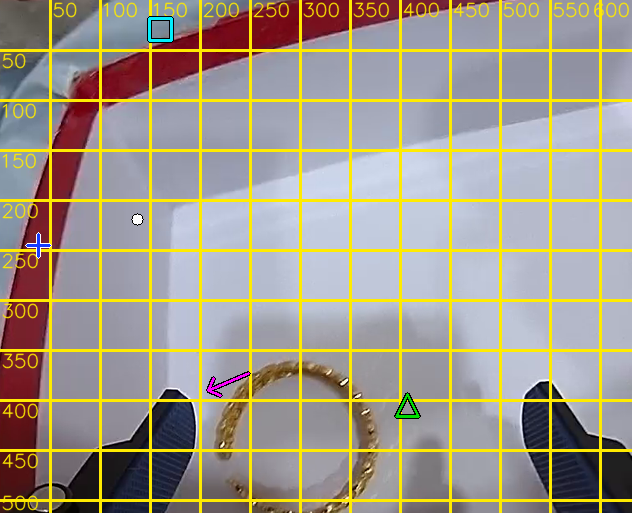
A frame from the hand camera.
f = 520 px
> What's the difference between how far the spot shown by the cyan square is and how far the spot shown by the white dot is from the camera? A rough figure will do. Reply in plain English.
Roughly 0.06 m.
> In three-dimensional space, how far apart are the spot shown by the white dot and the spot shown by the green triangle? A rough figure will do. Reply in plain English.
Just about 0.13 m.
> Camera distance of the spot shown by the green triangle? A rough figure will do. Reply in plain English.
Approximately 0.17 m.
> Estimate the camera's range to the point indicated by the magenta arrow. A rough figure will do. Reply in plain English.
Roughly 0.19 m from the viewpoint.
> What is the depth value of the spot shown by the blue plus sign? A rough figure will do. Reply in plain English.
About 0.15 m.
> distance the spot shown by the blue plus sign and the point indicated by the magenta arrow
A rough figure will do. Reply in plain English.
Looks like 0.09 m.
